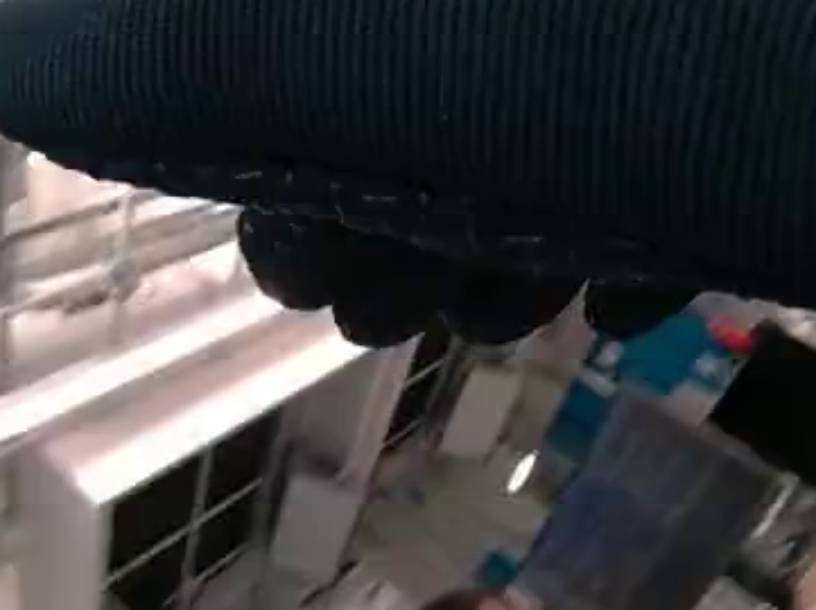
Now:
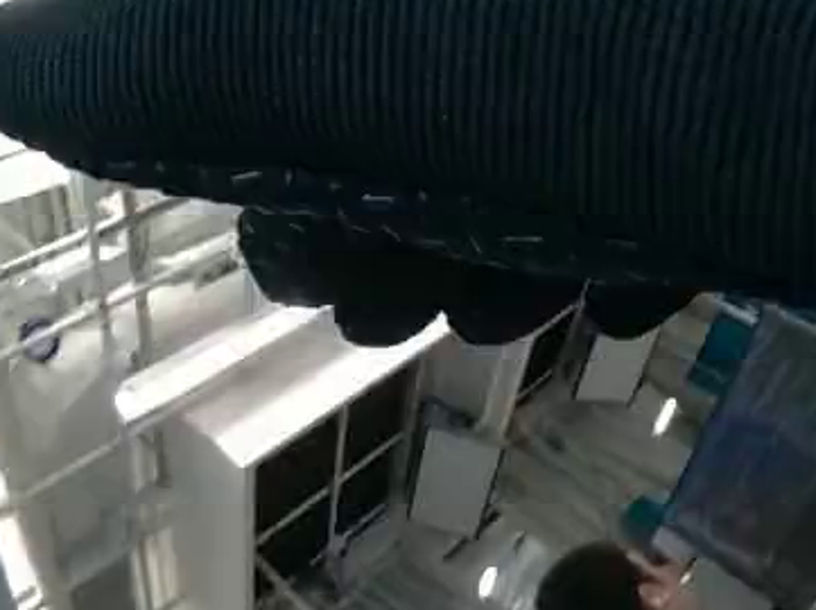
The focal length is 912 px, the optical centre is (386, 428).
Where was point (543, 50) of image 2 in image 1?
on the gripper
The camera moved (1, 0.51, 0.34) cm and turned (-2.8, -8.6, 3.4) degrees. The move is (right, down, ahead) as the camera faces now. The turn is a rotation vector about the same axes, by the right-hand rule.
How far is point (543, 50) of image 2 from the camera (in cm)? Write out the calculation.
In image 1: it moves with the camera, so can't triangulate
Depth by eye ≈ 6.0 cm
